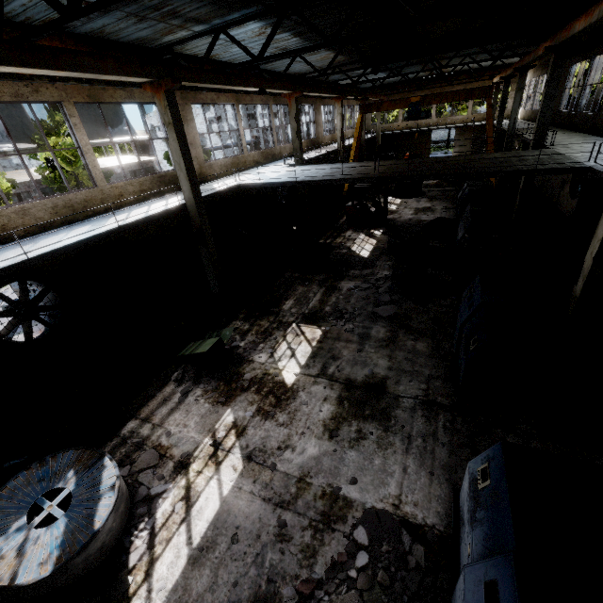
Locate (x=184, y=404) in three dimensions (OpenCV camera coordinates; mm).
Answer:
(-3155, 2775, 8109)

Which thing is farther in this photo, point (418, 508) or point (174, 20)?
point (174, 20)

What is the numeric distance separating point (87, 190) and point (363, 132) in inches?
1139

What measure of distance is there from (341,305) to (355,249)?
5.89 metres

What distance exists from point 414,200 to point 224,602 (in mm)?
25387

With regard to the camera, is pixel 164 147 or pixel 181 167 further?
pixel 164 147

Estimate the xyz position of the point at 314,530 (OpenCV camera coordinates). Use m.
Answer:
(0.22, 4.01, 5.27)

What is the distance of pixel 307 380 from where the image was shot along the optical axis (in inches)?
330

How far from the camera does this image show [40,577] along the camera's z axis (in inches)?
171

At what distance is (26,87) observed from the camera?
885 cm

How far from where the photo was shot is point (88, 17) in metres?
5.63

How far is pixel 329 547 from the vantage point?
5.03m

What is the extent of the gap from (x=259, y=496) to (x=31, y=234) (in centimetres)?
1019

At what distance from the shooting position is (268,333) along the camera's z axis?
10.5 metres

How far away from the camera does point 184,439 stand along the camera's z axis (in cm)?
717

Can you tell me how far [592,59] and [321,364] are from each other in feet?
74.9

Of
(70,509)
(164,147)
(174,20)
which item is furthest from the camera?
(164,147)

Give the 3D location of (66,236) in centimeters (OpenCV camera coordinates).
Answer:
(-695, -194, 891)

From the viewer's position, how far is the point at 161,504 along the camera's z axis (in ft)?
19.5

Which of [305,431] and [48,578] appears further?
[305,431]

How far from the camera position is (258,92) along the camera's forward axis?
11523mm

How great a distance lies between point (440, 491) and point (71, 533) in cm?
629

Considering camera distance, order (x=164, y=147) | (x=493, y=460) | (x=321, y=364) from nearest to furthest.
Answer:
(x=493, y=460)
(x=321, y=364)
(x=164, y=147)
